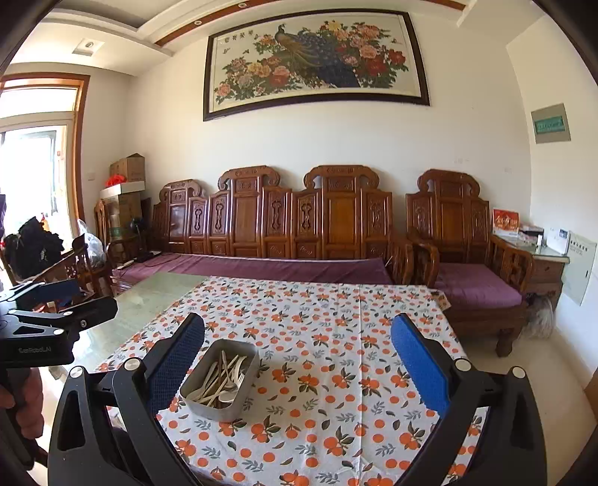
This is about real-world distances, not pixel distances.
How much distance lies between point x=131, y=264 and point x=216, y=272, point to point?
=> 0.89 m
I want to know how far point x=131, y=264 is from the camera.
=> It's about 1.56 m away.
What's the distance from my viewpoint to point x=224, y=75?
=> Depth: 1.47 m.
Camera-to-point x=128, y=259 range?
=> 1.63 m.
Give the depth of point x=216, y=272 relative to the camera.
=> Somewhere near 1.41 m.
does point x=362, y=165 exceed 4 m in distance from the camera
Return a boolean.
=> false
Find out if point x=385, y=184 is farther than 0.68 m from the camera
Return a boolean.
=> true
